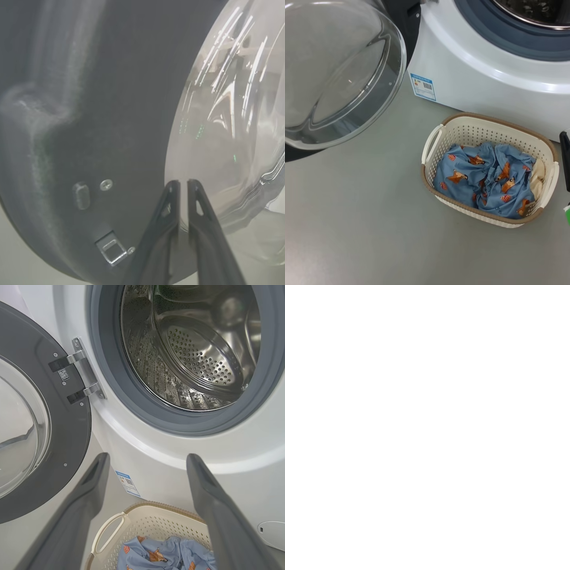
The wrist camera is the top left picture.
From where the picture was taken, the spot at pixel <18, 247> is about 703 millimeters away.
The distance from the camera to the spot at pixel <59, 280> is 606 millimeters.
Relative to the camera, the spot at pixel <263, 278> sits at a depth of 508 millimeters.
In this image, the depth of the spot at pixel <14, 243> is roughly 716 millimeters.
